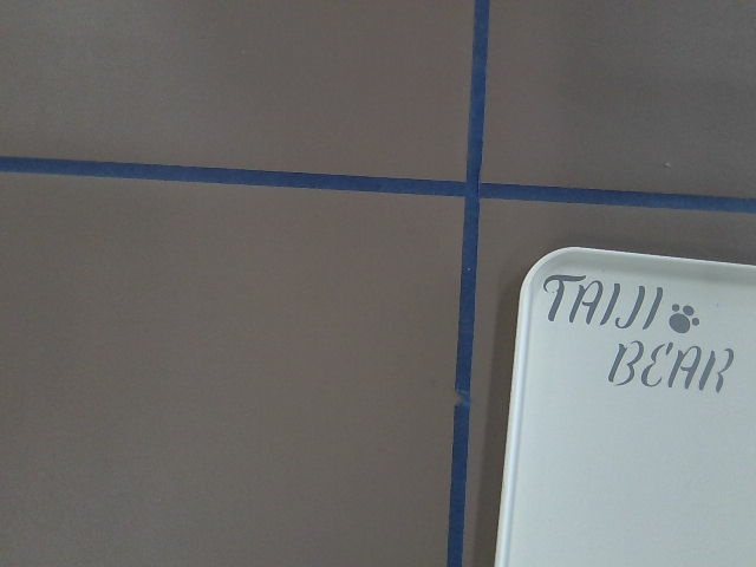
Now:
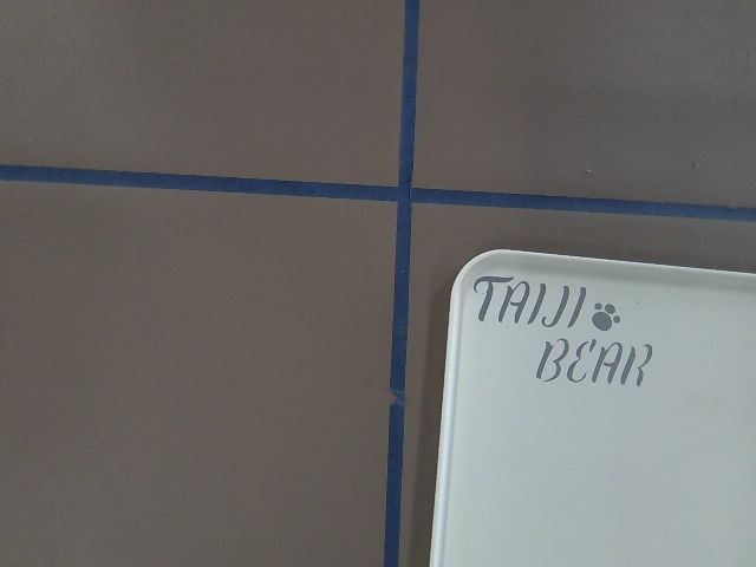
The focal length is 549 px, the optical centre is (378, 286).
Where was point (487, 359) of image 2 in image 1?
[556, 361]
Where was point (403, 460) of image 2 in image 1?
[468, 462]
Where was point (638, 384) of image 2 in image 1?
[717, 390]
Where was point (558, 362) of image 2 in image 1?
[631, 365]
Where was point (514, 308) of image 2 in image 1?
[586, 309]
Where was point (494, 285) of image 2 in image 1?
[565, 284]
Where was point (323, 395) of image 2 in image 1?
[386, 393]
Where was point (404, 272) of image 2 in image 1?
[471, 269]
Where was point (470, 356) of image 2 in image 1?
[539, 357]
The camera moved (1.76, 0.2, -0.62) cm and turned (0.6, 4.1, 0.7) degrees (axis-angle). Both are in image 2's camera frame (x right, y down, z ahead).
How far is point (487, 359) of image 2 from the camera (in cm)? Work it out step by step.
Same point in image 1: (556, 361)
Lens distortion: small
Without the rotation = (556, 361) rotated by (-0.6, -4.1, -0.7) degrees = (515, 363)
Disparity in x = 515 - 487 = 28 px
Pixels from centre = 515 - 378 = 137 px
Depth = (focal length × move right - pixels from centre × move ahead) / disparity = (549 × 1.76 - 137 × (-0.62)) / 28 = (966.24 - (-84.94)) / 28 = 1051.18 / 28 = 37.5 cm
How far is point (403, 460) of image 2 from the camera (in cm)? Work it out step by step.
Same point in image 1: (468, 462)
Lens distortion: small
Without the rotation = (468, 462) rotated by (-0.6, -4.1, -0.7) degrees = (430, 466)
Disparity in x = 430 - 403 = 27 px
Pixels from centre = 430 - 378 = 52 px
Depth = (focal length × move right - pixels from centre × move ahead) / disparity = (549 × 1.76 - 52 × (-0.62)) / 27 = (966.24 - (-32.24)) / 27 = 998.48 / 27 = 37.0 cm
